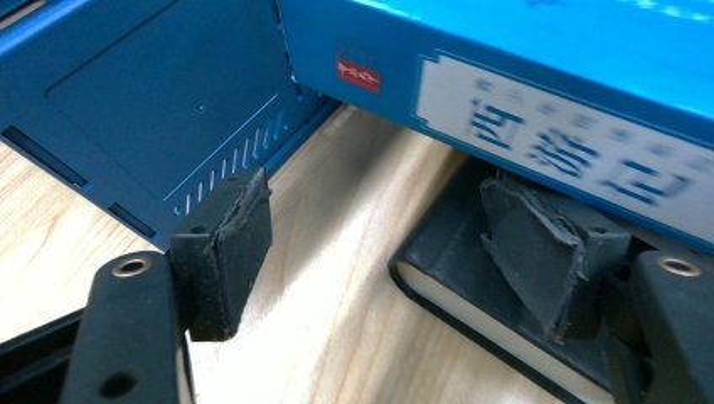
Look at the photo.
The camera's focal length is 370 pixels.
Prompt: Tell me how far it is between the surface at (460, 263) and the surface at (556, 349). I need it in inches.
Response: Approximately 1.2 inches.

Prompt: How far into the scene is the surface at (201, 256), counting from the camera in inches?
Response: Approximately 2.8 inches.

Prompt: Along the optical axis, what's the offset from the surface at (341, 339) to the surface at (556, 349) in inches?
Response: Approximately -1.6 inches.

